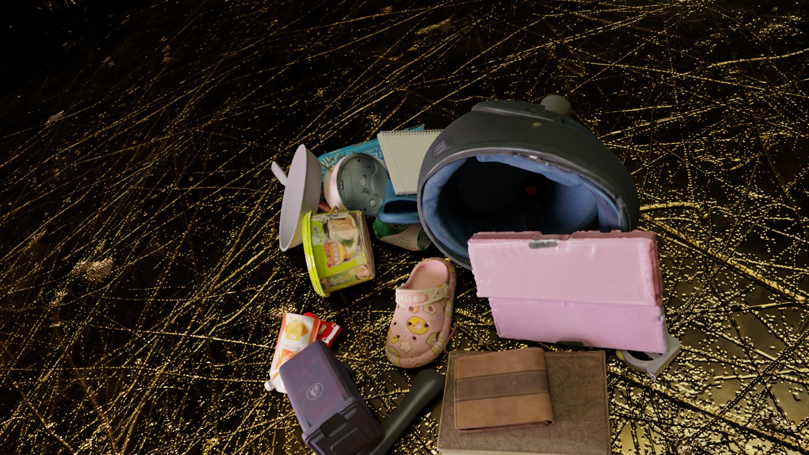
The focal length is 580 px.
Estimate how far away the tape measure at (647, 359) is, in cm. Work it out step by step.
Edges: (619, 358), (679, 340)
True span across the view ≈ 8.0 cm
Span in the image = √((679 − 619)² + (358 − 340)²) = 63 px
Distance = focal length × true span ÷ span in the image = 580 × 8.0 ÷ 63 = 73.7 cm
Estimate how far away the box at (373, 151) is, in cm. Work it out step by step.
Edges: (321, 167), (423, 130)
True span across the view ≈ 21.8 cm
Span in the image = √((423 − 321)² + (167 − 130)²) = 109 px
Distance = focal length × true span ÷ span in the image = 580 × 21.8 ÷ 109 = 116.0 cm
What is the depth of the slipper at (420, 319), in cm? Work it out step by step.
Edges: (434, 257), (412, 368)
True span across the view ≈ 17.0 cm
Span in the image = √((434 − 412)² + (368 − 257)²) = 113 px
Distance = focal length × true span ÷ span in the image = 580 × 17.0 ÷ 113 = 87.3 cm
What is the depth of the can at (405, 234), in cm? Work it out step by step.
Edges: (373, 232), (429, 239)
True span across the view ≈ 9.8 cm
Span in the image = √((429 − 373)² + (239 − 232)²) = 56 px
Distance = focal length × true span ÷ span in the image = 580 × 9.8 ÷ 56 = 101.5 cm
